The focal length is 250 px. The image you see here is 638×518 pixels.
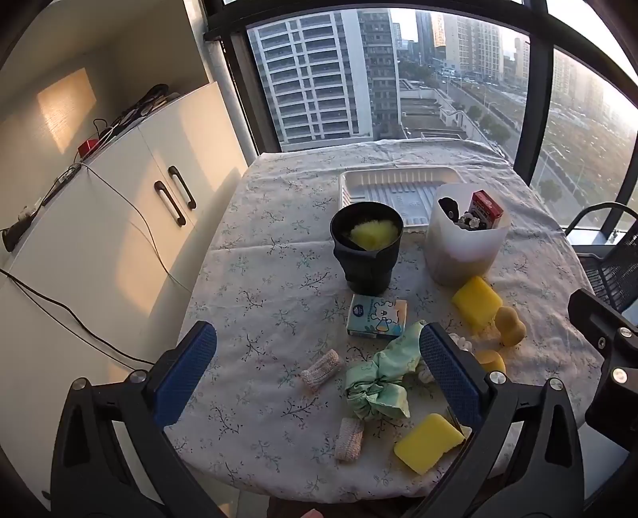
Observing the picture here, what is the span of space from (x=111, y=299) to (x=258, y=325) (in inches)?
11.41

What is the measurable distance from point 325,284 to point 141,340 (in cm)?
39.4

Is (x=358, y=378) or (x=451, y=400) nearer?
(x=451, y=400)

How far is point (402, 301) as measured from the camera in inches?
12.33

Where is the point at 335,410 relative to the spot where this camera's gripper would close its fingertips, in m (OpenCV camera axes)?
(0.022, 0.155, 0.126)

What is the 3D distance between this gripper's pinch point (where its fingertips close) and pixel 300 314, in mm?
234

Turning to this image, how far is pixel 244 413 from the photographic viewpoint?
26.7cm

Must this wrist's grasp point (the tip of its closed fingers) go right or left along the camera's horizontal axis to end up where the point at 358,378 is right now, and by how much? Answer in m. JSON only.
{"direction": "right", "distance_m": 0.045}

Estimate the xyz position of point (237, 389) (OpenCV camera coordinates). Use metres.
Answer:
(-0.110, 0.186, 0.292)

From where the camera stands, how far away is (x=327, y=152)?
67.6 cm

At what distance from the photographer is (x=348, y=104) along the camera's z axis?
0.827 metres

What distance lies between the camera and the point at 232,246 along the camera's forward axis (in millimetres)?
481

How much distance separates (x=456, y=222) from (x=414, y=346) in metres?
0.172

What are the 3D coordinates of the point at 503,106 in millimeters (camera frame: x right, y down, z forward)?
(781, -622, 662)

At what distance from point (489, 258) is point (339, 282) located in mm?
233

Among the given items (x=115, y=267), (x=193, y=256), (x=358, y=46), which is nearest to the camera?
(x=115, y=267)

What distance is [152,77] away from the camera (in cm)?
53.0

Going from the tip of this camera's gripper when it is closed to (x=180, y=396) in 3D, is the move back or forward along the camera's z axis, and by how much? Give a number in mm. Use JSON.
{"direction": "back", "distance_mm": 61}

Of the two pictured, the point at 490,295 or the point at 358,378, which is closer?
the point at 358,378

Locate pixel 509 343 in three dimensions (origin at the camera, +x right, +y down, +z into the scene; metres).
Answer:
(0.256, 0.119, 0.237)

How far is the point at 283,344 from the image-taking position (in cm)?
32.8

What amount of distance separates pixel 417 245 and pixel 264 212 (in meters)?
0.329

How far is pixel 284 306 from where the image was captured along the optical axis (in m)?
0.371

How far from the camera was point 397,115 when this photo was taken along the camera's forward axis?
2.754 ft

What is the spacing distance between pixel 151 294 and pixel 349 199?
471 mm

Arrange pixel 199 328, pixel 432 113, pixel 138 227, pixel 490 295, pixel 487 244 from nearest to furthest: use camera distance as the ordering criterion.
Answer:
pixel 199 328 → pixel 487 244 → pixel 490 295 → pixel 138 227 → pixel 432 113
